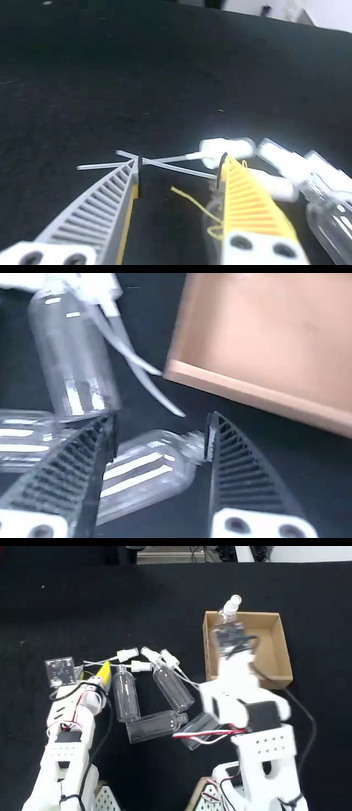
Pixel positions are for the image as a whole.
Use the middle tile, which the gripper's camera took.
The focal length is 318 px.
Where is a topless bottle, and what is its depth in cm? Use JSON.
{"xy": [137, 473], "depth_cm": 23.0}
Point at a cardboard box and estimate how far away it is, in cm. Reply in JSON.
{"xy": [244, 392], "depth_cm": 18.5}
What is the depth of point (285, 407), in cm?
19.3
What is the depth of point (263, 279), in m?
0.252
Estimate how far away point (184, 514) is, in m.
0.231
